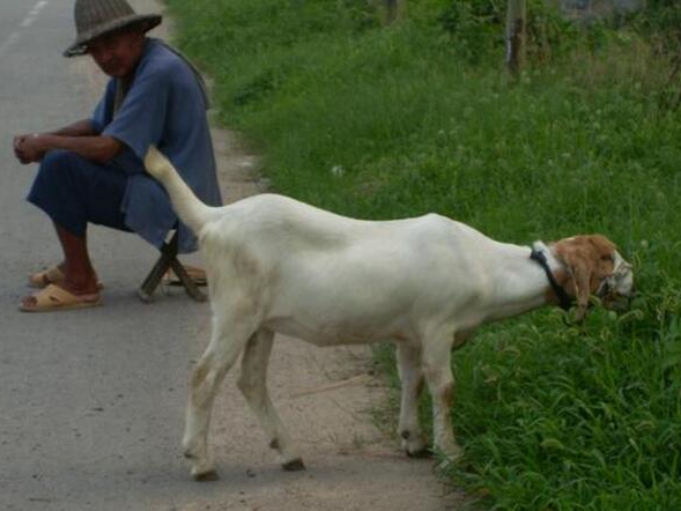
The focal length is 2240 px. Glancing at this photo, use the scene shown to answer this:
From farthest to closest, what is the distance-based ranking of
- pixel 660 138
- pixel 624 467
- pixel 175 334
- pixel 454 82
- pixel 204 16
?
pixel 204 16 > pixel 454 82 > pixel 660 138 > pixel 175 334 > pixel 624 467

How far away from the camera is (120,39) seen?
992 centimetres

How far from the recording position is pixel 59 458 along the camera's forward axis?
25.3 feet

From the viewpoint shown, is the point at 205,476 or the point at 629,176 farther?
the point at 629,176

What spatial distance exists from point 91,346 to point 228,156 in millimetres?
6454

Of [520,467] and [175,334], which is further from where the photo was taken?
[175,334]

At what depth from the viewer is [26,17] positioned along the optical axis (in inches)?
1302

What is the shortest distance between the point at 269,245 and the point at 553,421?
1.07 metres

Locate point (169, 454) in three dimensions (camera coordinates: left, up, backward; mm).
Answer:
(595, -693, -7771)

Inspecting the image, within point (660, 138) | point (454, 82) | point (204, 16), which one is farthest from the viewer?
point (204, 16)

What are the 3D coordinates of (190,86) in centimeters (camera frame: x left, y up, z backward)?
(68, 77, -1016)

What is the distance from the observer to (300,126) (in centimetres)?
1557

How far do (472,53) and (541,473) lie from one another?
9.70m

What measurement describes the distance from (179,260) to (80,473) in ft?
13.6

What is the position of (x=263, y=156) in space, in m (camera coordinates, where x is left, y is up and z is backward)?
(0.54, 0.69, -15.68)

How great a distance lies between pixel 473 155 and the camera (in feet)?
39.2

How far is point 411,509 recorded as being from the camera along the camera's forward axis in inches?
272

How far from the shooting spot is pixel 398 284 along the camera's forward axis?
281 inches

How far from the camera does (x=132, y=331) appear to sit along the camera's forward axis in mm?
10077

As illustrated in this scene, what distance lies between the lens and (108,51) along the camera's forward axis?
391 inches

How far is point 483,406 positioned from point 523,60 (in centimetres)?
737

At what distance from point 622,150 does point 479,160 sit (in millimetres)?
755

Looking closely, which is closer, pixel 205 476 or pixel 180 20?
pixel 205 476
